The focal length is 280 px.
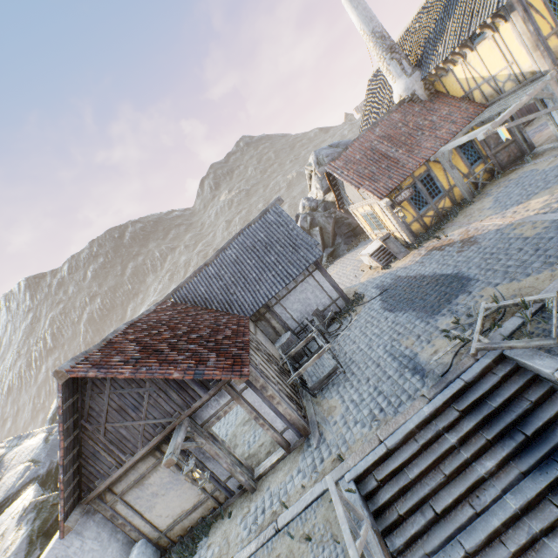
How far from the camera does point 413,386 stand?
277 inches

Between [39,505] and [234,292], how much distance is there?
422 inches

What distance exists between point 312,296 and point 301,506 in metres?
8.14

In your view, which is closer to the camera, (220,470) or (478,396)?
(478,396)

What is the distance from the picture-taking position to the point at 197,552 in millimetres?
7617

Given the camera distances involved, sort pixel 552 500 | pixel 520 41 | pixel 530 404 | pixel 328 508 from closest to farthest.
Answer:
pixel 552 500 < pixel 530 404 < pixel 328 508 < pixel 520 41

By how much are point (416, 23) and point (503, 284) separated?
16.1 m

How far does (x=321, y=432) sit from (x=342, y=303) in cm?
653

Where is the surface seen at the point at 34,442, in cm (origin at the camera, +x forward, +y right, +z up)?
(1711, -1500, -1003)

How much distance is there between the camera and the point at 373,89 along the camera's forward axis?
20.3 meters

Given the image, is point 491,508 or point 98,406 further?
point 98,406

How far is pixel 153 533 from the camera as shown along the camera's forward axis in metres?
8.11

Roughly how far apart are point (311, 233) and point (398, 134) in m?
9.93

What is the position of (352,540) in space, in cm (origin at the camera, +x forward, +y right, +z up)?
(409, 108, -383)

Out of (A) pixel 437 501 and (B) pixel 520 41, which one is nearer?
(A) pixel 437 501

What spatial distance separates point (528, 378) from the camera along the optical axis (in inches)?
225

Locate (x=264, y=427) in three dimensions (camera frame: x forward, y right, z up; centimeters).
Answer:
(798, -41, -425)

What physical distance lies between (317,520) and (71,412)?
20.5ft

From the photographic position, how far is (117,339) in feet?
27.6

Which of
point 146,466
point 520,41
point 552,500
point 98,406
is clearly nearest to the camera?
point 552,500

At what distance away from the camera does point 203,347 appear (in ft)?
27.3

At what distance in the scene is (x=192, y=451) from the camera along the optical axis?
25.9 ft

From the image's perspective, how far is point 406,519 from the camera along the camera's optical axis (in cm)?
555
